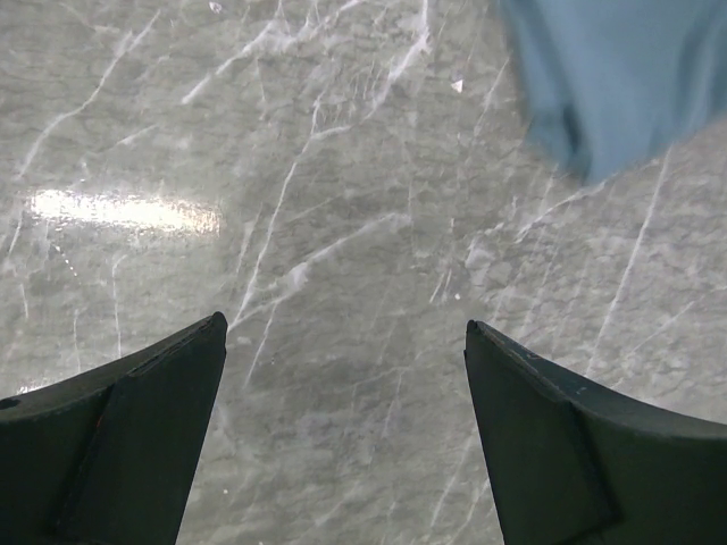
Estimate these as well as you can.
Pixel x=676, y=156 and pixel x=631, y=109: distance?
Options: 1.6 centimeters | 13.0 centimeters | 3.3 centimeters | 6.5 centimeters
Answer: 6.5 centimeters
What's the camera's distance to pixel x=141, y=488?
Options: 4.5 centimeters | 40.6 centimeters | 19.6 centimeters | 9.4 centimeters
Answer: 9.4 centimeters
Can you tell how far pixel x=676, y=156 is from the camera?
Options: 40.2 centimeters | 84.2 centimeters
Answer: 40.2 centimeters
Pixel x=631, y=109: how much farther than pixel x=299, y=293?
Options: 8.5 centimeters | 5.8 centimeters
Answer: 8.5 centimeters
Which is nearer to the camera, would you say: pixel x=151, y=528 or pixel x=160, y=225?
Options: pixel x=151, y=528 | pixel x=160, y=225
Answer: pixel x=151, y=528
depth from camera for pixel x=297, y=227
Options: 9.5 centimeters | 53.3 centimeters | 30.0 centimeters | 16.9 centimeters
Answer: 30.0 centimeters
